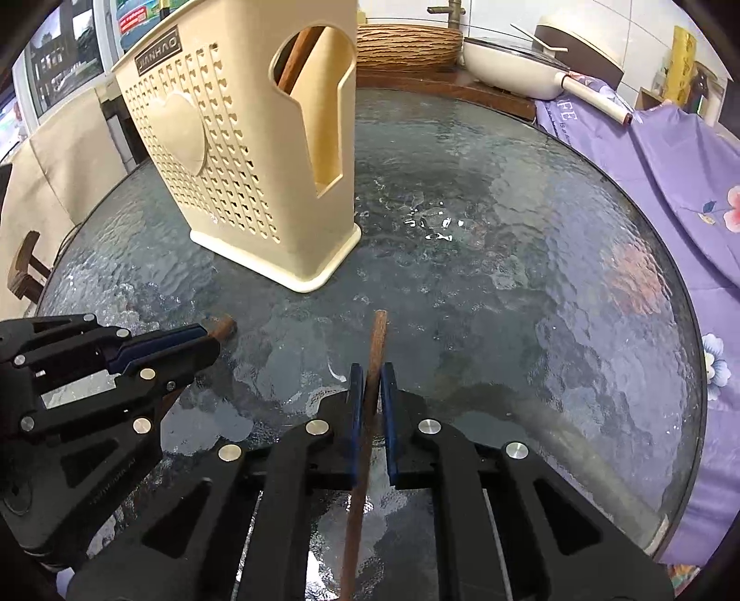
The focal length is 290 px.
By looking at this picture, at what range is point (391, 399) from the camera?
0.093m

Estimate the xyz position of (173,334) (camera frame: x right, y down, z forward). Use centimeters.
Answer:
(-9.5, 1.8, 11.4)

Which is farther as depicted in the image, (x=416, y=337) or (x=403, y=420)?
(x=416, y=337)

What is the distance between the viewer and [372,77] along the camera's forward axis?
1.753 ft

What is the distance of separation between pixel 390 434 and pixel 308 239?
97 millimetres

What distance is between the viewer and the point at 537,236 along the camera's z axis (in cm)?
18.9

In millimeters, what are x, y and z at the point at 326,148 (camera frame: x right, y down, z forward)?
(-20, -70, 120)

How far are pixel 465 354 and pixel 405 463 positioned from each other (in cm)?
8.1

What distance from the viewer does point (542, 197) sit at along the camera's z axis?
221mm

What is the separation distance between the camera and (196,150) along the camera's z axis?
101 mm

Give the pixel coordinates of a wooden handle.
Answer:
(296, 60)

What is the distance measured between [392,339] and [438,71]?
2.603 feet

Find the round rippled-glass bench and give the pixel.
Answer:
(532,259)

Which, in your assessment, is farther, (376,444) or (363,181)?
(363,181)

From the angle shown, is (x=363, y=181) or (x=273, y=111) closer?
(x=273, y=111)

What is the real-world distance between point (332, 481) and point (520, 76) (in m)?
0.733

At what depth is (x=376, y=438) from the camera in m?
0.115

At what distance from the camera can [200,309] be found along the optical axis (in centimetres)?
15.6

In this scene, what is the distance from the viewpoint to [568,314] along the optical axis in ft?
0.486
